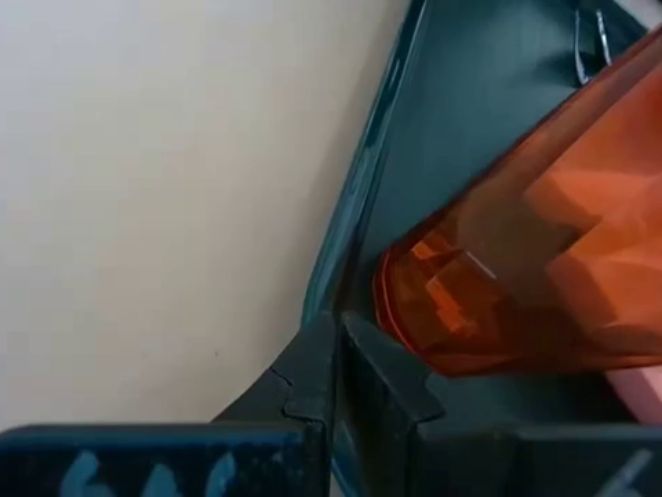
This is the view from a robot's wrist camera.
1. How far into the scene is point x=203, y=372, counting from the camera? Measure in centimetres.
14.8 centimetres
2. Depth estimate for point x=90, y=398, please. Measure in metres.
0.130 metres
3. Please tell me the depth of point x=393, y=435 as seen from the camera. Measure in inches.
2.6 inches
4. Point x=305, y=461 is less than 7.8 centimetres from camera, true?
Yes
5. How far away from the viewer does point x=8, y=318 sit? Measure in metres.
0.128 metres
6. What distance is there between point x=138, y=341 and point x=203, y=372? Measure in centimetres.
2.4 centimetres
